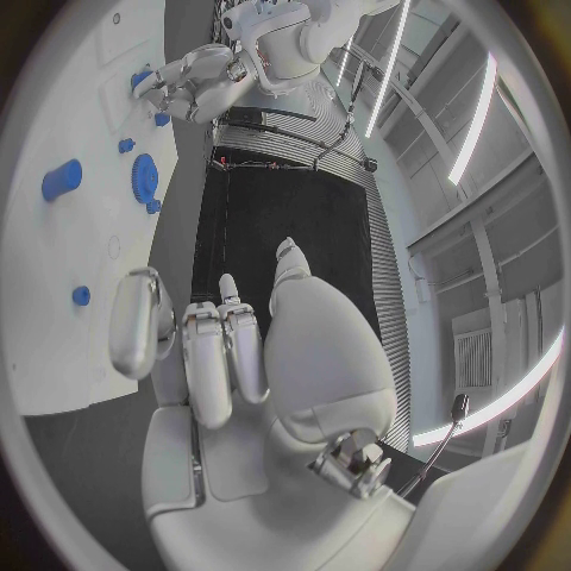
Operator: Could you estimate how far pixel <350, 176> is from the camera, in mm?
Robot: Approximately 1422 millimeters.
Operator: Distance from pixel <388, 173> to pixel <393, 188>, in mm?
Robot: Approximately 268 millimeters.
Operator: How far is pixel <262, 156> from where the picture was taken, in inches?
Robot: Approximately 36.8 inches.
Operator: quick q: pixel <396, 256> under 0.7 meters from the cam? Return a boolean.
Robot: False
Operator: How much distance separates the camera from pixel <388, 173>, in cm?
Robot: Approximately 193.0 centimeters.
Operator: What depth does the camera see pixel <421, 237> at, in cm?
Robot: Approximately 144.4 centimeters.
